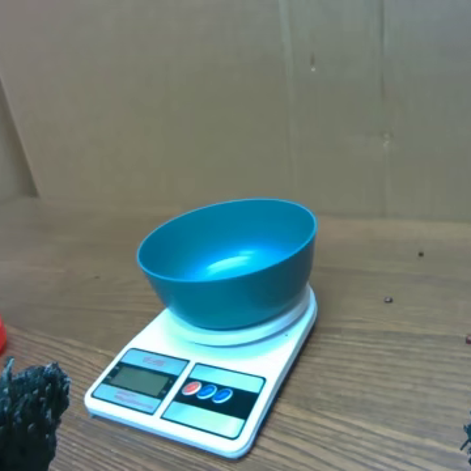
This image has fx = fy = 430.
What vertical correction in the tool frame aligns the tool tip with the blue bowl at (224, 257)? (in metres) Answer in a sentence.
The TCP, moving up or down in the gripper frame to center on the blue bowl at (224, 257), needs to go 0.150 m down.
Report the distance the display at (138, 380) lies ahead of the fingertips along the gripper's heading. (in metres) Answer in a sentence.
Looking down the gripper's axis, the fingertips are behind the display at (138, 380) by 0.202 m.
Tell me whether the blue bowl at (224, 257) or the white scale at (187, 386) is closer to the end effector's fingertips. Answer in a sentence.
Of the blue bowl and the white scale, the fingers are closer to the white scale.
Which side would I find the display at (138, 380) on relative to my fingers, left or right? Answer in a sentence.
Measured against the claw, the display at (138, 380) lies left.
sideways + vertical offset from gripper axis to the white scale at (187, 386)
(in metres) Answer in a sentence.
The alignment correction needed for the white scale at (187, 386) in gripper coordinates is 0.072 m left and 0.183 m down.
